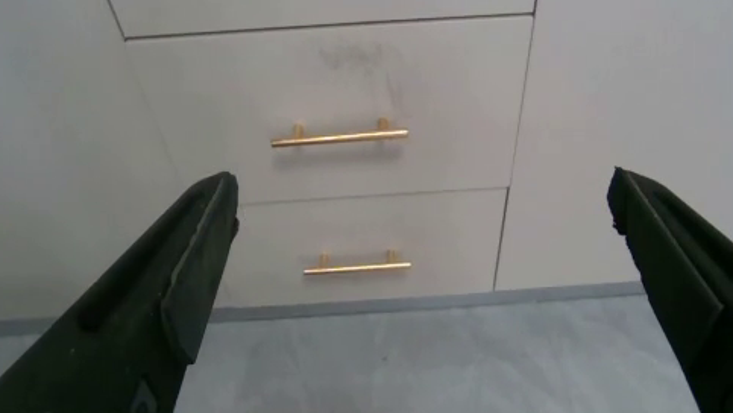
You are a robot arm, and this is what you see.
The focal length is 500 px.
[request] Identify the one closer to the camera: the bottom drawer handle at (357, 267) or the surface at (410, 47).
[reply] surface at (410, 47)
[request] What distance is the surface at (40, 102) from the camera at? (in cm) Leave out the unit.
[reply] 52.8
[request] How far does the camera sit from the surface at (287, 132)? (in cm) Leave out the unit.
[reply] 58.5
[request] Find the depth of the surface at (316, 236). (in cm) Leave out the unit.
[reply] 70.1
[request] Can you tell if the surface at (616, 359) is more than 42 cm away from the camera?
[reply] yes
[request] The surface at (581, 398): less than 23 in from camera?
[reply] no
